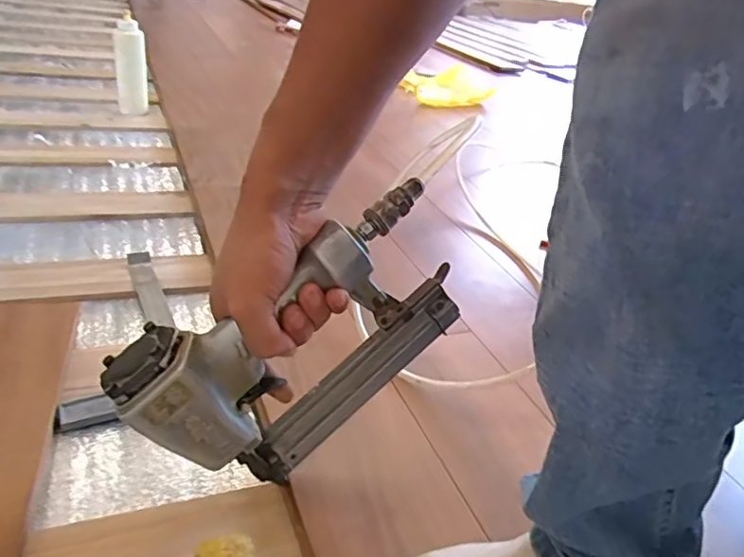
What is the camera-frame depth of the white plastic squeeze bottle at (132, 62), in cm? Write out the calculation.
Opposite edges: (126, 10), (134, 115)
True span across the view ≈ 22.5 cm
Span in the image = √((134 − 126)² + (115 − 10)²) = 105 px
Focal length ≈ 570 px
Depth = focal length × true span ÷ span in the image = 570 × 22.5 ÷ 105 = 122.1 cm
